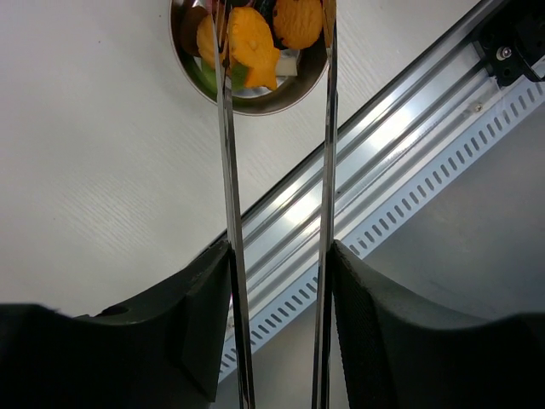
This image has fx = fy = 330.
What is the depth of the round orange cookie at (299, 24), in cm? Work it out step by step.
Actual size: about 3.7 cm
Opposite edges: (273, 24), (322, 24)
Apparent size = 322 - 273 = 49 px
Distance from the camera = focal length * actual size / apparent size = 330 * 3.7 / 49 = 24.9 cm
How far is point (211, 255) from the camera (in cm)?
12.3
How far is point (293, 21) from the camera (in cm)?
24.9
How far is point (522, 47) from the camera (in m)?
0.319
